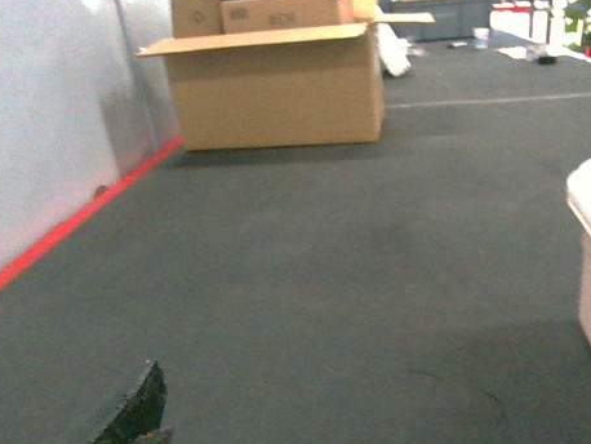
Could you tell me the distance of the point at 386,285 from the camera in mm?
616

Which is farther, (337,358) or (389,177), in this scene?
(389,177)

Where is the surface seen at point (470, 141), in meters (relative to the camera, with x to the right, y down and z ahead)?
(0.374, -0.173, 1.103)

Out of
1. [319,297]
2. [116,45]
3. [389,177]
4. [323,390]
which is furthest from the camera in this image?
[116,45]

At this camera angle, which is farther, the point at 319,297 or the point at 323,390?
the point at 319,297

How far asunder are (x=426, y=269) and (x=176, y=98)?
79.2 centimetres

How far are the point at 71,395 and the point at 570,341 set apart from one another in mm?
485

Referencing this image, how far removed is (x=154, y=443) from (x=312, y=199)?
825mm

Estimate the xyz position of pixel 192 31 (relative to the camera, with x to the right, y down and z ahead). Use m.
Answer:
(-0.219, -0.412, 1.195)

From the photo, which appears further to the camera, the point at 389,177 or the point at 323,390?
the point at 389,177

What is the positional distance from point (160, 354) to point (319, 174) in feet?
1.80

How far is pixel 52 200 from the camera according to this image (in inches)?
37.54

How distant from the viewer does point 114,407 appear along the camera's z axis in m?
0.09

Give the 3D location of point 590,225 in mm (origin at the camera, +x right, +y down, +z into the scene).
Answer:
(223, 2, 376)

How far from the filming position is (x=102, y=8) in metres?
1.15

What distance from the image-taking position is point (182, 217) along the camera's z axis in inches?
35.65

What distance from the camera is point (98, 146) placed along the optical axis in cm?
109.6

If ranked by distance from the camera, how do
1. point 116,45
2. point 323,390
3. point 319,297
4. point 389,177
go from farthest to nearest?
point 116,45
point 389,177
point 319,297
point 323,390

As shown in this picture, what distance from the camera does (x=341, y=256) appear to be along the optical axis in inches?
27.75

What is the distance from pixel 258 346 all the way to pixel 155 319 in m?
0.15

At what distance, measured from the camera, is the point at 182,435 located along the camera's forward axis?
440mm

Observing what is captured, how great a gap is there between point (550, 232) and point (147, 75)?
1013 millimetres

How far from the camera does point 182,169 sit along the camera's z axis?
115.7 centimetres
